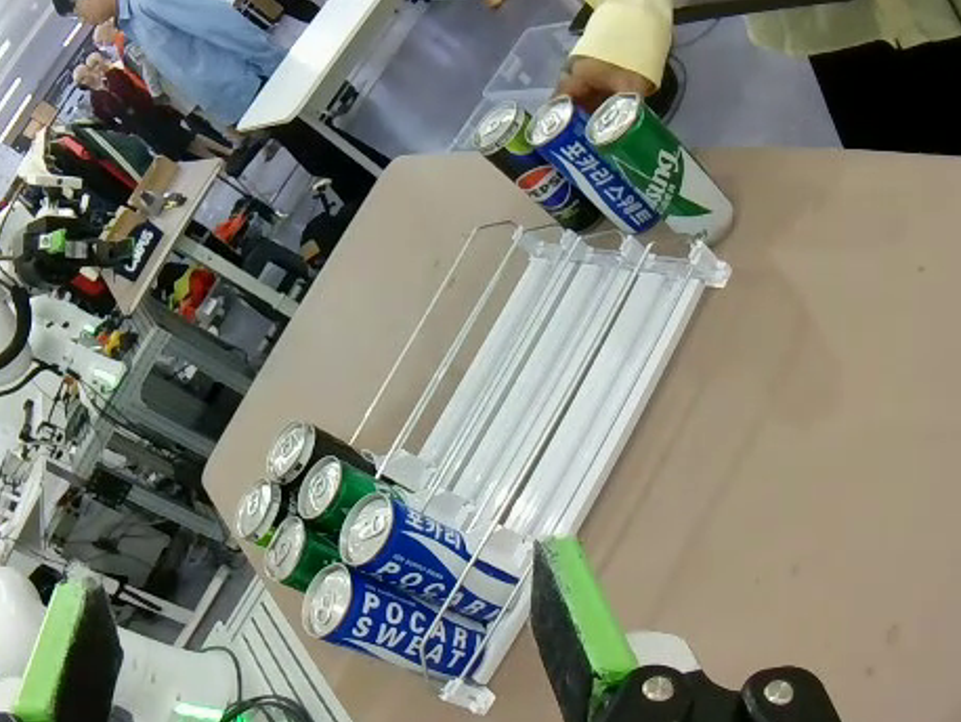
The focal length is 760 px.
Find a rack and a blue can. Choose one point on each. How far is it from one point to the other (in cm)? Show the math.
Rack: pixel (513, 462), depth ≈ 62.0 cm
Blue can: pixel (406, 548), depth ≈ 48.4 cm
Offset across the image ≈ 10.1 cm
Depth offset = 62.0 - 48.4 = 13.6 cm
Total distance = sqrt(offset across the image^2 + depth offset^2) = sqrt(10.1^2 + 13.6^2) = 16.9 cm
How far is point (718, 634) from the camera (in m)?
0.410
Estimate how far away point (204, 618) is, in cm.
292.4
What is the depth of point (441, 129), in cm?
331.7
